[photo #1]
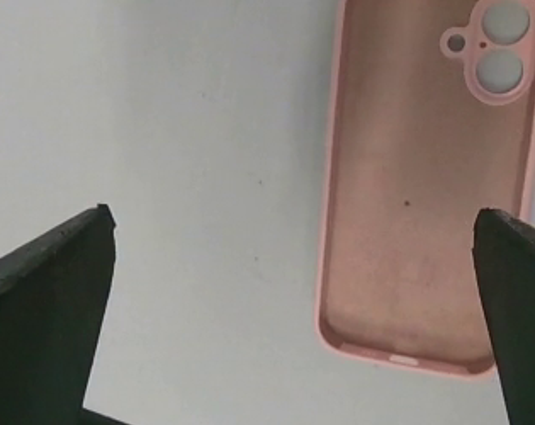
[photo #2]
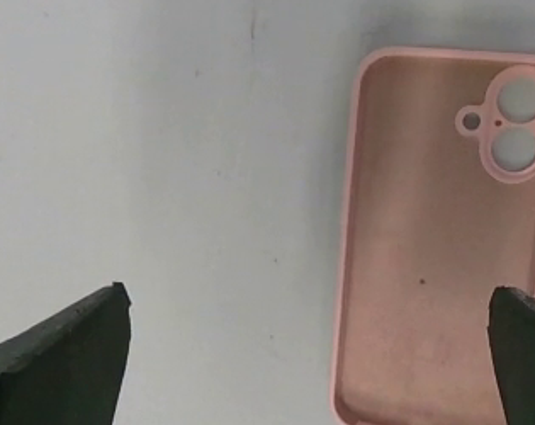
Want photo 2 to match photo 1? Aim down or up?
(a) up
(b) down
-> (b) down
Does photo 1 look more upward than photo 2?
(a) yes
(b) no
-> (b) no
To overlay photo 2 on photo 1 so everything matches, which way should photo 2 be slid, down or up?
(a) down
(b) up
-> (b) up
